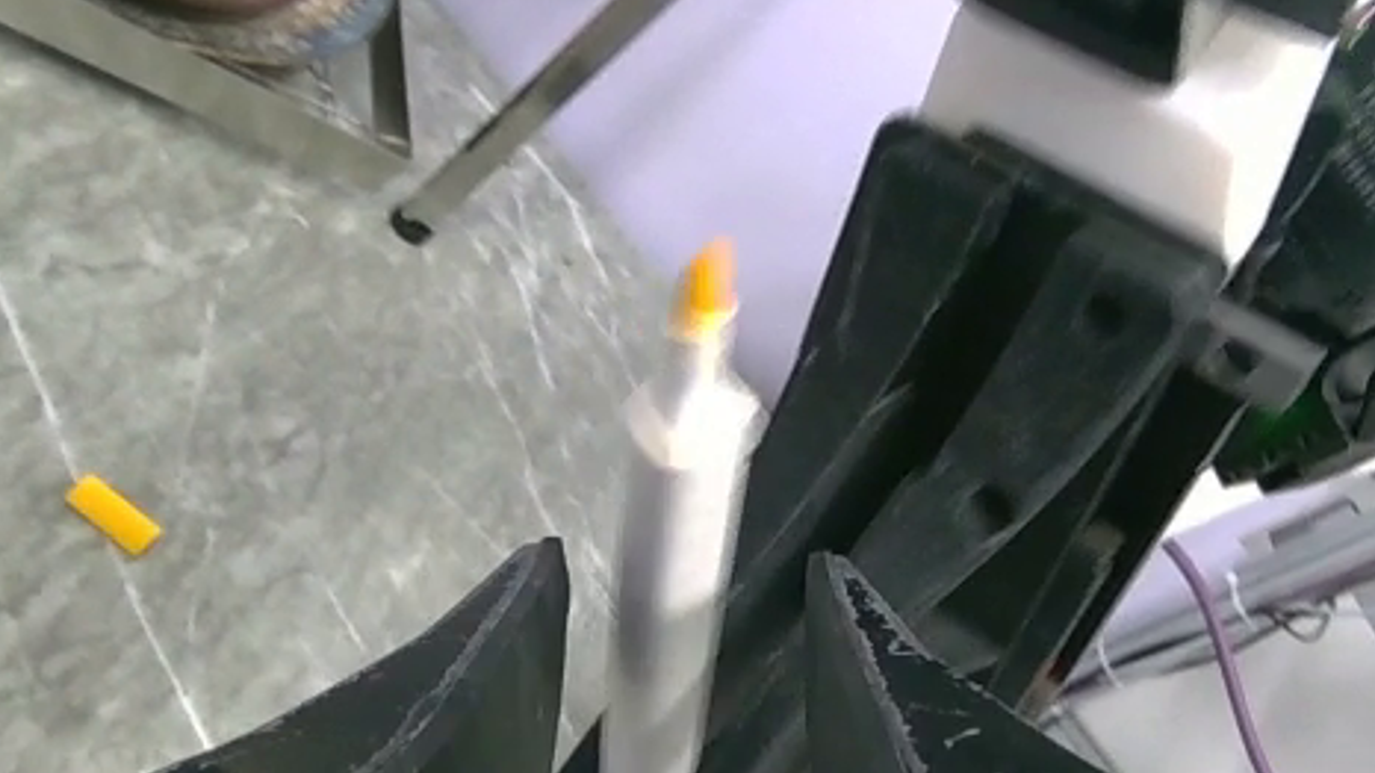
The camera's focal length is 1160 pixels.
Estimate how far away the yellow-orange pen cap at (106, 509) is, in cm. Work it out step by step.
True size ≈ 3.3 cm
Edges: (73, 482), (153, 548)
Apparent size = √((153 − 73)² + (548 − 482)²) = 104 px
Depth = focal length × true size / apparent size = 1160 × 3.3 / 104 = 36.8 cm
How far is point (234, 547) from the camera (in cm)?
42.6
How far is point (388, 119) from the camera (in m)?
0.580
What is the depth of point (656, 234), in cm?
83.3
